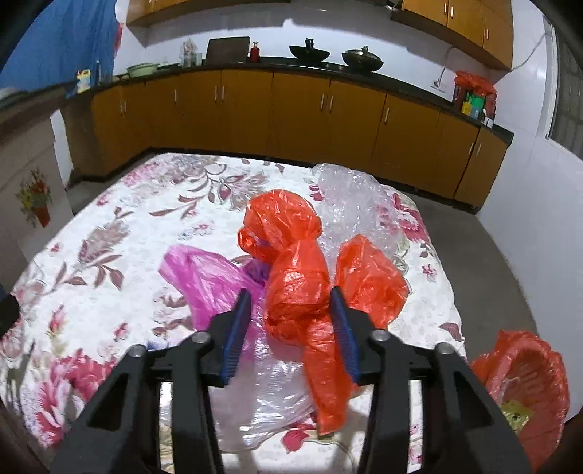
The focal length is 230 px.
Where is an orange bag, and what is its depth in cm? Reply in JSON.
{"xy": [278, 219], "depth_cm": 13.5}
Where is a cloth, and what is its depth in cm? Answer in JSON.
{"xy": [112, 237], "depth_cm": 21.8}
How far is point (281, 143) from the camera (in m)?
1.501
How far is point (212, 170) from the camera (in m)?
0.363
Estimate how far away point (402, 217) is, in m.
0.319
